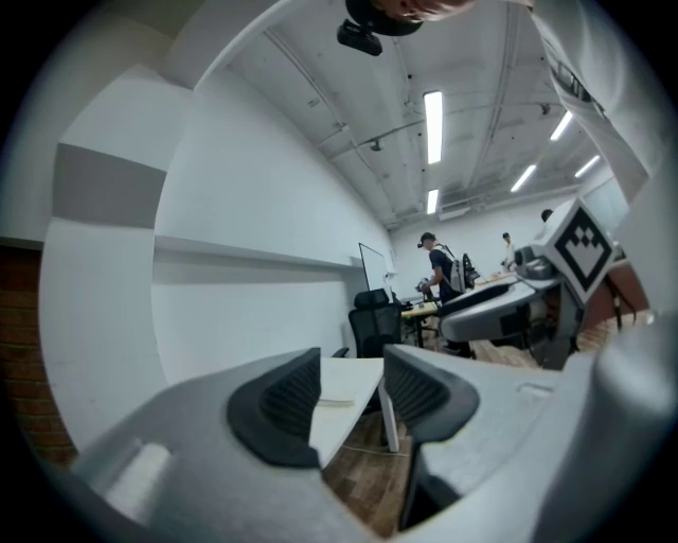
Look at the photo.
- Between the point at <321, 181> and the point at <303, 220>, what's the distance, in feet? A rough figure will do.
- 2 feet.
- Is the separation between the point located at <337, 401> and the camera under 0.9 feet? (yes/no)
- No.
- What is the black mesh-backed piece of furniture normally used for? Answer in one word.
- Sitting
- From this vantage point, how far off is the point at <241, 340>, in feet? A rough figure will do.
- 2 feet.
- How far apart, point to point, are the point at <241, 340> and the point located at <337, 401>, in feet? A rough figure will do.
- 2 feet.
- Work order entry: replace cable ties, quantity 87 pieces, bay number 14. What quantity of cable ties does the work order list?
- The work order lists 87 pieces.
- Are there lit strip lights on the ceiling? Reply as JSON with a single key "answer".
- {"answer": "yes"}
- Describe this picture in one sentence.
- A fisheye view past a gripper's two black-padded fingers shows a white-walled workspace with desks, an office chair and a few people in the background.
